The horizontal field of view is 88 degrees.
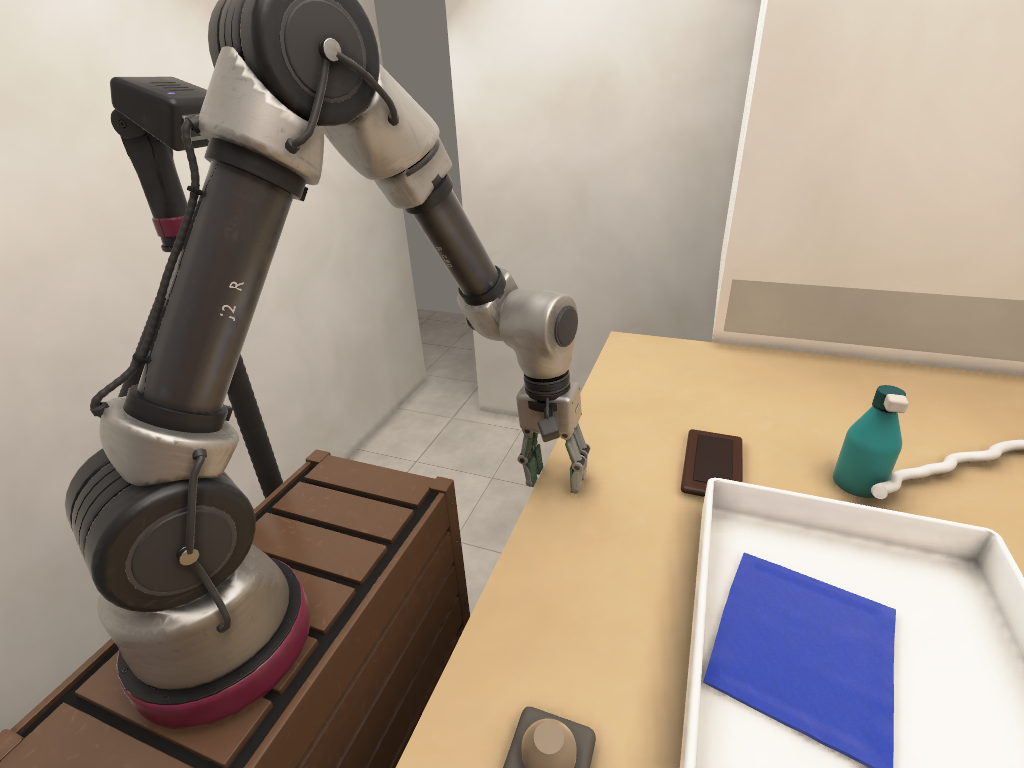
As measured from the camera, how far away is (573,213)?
1.950 metres

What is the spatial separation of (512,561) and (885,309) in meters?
0.907

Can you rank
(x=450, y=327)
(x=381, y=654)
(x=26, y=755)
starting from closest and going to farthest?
(x=26, y=755)
(x=381, y=654)
(x=450, y=327)

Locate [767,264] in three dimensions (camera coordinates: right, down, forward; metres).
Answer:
(0.523, -0.245, 1.082)

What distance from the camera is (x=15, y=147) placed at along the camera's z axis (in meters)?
1.070

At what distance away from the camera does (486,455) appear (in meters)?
2.257

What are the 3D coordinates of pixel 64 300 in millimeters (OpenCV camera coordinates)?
(-1009, -188, 1190)

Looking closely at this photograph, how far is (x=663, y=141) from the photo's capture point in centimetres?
173.4

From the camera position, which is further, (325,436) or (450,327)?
(450,327)

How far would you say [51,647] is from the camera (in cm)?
126.8

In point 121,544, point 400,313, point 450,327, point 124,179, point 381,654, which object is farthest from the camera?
point 450,327

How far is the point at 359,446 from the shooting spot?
2.351m

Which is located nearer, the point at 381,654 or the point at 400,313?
the point at 381,654

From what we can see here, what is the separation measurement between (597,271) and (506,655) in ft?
5.447

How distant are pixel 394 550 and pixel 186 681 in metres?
0.265

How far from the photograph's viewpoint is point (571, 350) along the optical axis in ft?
2.276

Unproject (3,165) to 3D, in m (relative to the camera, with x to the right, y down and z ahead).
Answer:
(-1.017, -0.437, 1.056)

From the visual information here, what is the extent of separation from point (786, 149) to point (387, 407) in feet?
6.493

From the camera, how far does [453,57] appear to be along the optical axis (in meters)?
1.835

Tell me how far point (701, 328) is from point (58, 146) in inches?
75.50

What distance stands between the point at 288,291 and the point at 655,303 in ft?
4.361

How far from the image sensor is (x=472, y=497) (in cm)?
203.2

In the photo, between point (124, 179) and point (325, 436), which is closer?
point (124, 179)
